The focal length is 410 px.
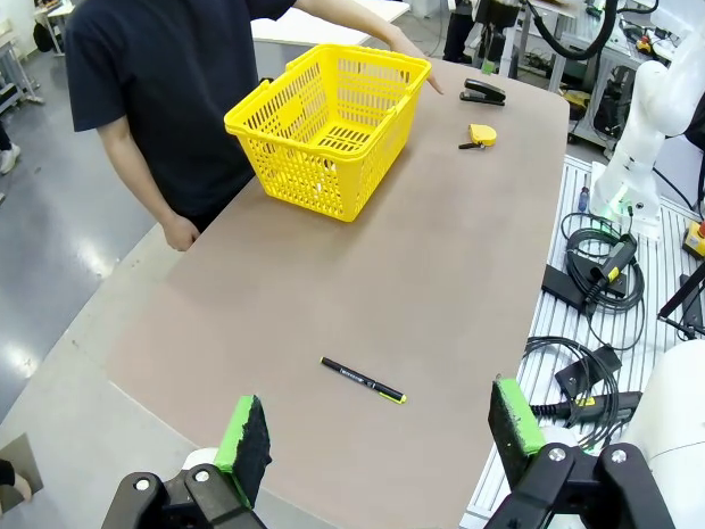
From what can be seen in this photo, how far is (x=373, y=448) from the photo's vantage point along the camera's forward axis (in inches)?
19.98

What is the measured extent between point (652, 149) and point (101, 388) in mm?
2041

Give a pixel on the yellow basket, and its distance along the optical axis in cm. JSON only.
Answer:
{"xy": [328, 126], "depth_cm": 90.2}

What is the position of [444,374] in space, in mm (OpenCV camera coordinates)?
(132, 158, 568)

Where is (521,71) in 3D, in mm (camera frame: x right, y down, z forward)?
(1397, -1602, 2953)

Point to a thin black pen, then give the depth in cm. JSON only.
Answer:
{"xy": [363, 380], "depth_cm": 56.1}

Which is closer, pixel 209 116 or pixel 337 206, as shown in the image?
pixel 337 206

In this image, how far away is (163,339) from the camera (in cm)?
60.8

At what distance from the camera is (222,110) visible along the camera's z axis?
2.597ft

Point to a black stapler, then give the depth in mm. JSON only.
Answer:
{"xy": [483, 93], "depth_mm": 981}

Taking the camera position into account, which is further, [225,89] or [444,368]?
[225,89]

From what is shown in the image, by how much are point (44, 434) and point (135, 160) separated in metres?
1.393

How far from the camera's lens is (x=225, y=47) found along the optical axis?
72.3cm

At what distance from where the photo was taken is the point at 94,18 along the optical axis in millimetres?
522

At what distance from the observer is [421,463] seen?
19.44 inches

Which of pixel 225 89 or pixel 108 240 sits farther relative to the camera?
pixel 108 240

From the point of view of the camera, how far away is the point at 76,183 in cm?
227.7

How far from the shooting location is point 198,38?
666mm

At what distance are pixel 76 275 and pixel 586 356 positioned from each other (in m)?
2.202

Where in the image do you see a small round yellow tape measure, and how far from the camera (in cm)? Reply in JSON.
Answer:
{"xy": [481, 135], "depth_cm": 86.5}

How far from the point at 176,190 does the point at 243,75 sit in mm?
294
